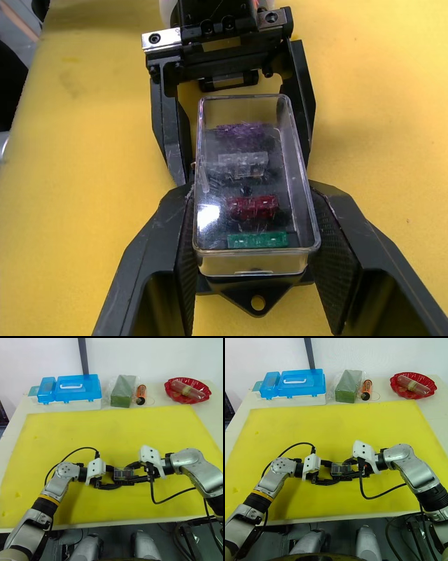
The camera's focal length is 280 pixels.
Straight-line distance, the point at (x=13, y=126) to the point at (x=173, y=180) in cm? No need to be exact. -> 11
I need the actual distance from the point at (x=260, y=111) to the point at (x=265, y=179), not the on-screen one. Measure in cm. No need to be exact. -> 4
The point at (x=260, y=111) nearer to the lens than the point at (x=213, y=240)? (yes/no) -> No
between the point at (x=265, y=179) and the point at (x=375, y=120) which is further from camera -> point at (x=375, y=120)
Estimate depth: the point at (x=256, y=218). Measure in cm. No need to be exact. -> 8
